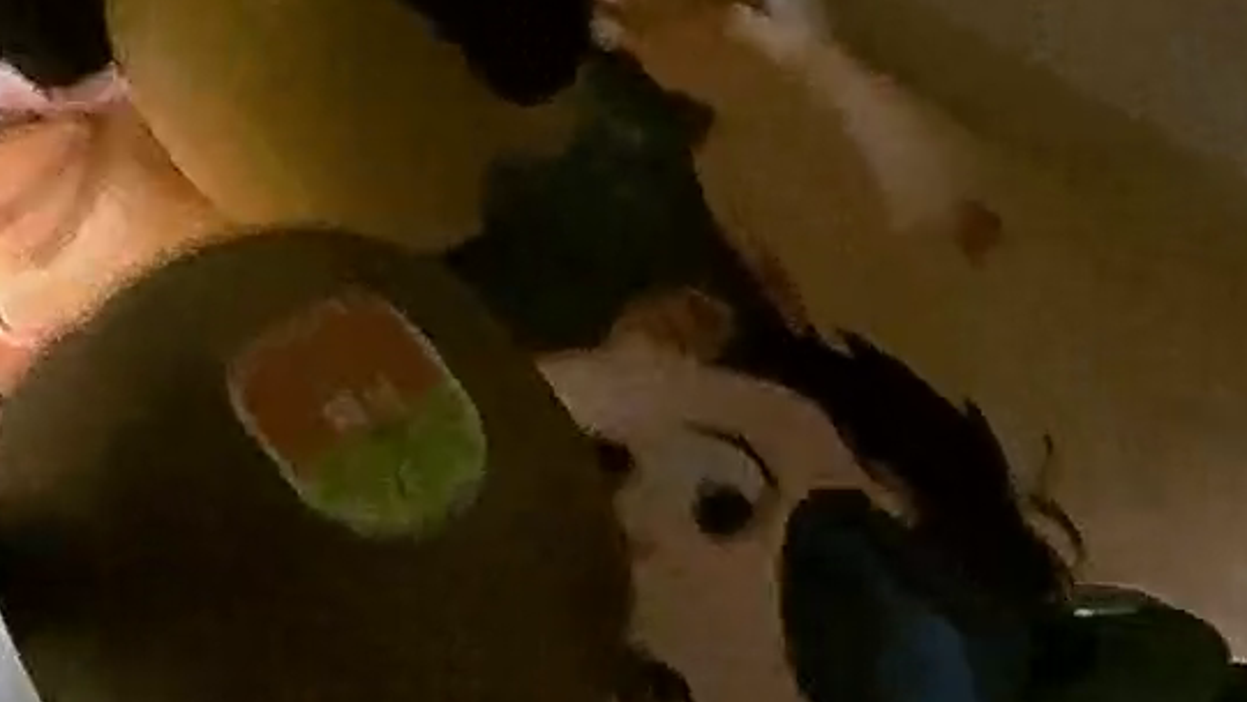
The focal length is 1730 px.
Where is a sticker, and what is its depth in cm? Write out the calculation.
Pixel: (347, 393)
Endpoints: (285, 319), (444, 522)
Span in pixels = √((444 - 285)² + (522 - 319)²) = 258 px
Actual span ≈ 2.2 cm
Distance from the camera = focal length × actual span / span in pixels = 1730 × 2.2 / 258 = 14.8 cm
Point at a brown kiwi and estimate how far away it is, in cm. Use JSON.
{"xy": [359, 686], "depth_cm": 13.6}
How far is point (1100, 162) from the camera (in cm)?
20.1
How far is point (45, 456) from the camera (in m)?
0.15
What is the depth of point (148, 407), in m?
0.15
